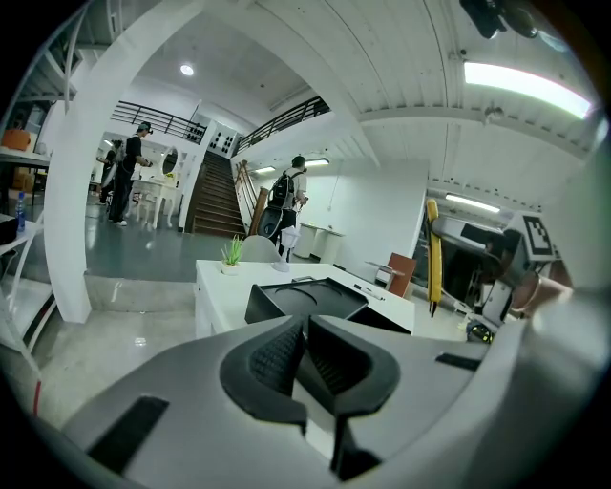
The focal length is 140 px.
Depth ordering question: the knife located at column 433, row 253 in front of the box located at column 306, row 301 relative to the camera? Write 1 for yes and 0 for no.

1

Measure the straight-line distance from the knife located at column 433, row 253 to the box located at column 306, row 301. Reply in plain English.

It comes to 0.7 ft.

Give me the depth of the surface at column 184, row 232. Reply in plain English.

Looks like 7.3 ft.

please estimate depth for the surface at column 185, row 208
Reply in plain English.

The surface at column 185, row 208 sits about 7.0 ft away.

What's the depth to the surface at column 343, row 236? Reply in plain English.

Somewhere near 10.1 ft.

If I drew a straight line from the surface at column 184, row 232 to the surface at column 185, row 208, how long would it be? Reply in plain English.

It comes to 1.5 ft.

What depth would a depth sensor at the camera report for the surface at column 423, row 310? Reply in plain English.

8.4 ft from the camera.

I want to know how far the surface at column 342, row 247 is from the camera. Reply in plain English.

Roughly 10.1 ft from the viewpoint.

